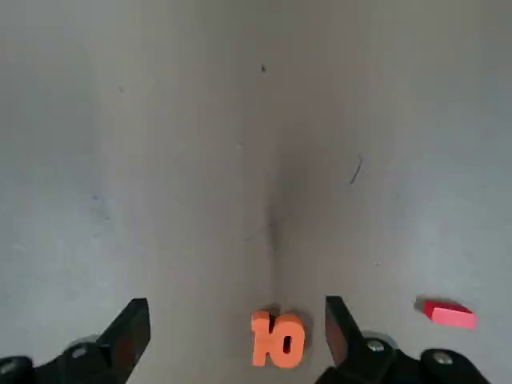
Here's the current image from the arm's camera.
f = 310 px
To be in line with the pink block at <445, 314>, the fingertips should slide 14.3 centimeters right.
The depth of the pink block at <445, 314> is 22.0 centimeters.
